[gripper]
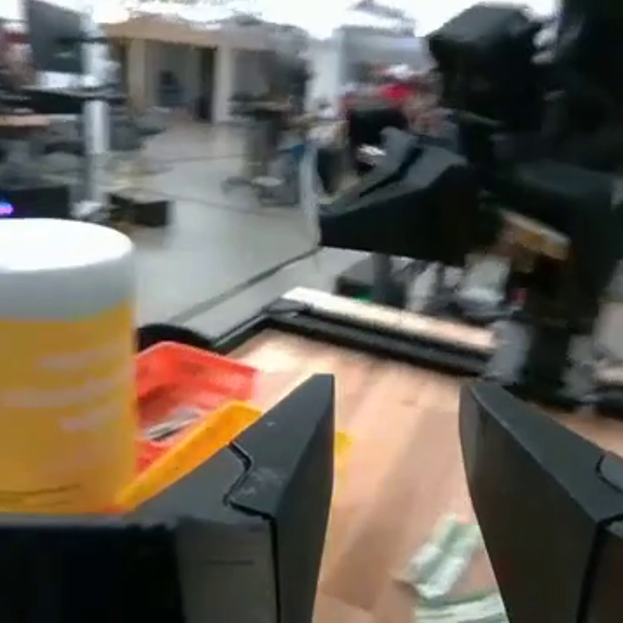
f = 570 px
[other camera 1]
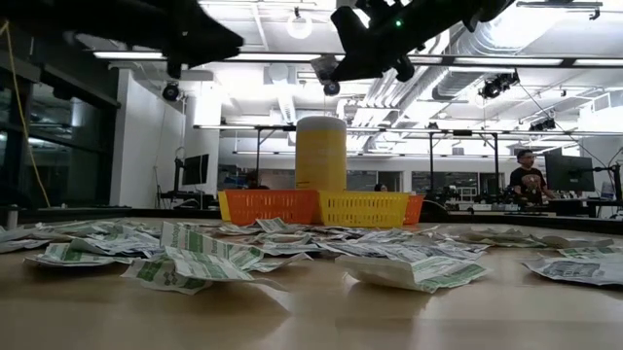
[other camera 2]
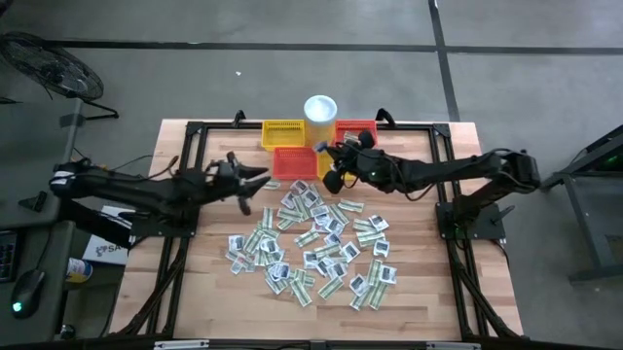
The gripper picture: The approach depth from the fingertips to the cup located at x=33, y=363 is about 17.1 cm.
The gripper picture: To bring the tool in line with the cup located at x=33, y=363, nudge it left.
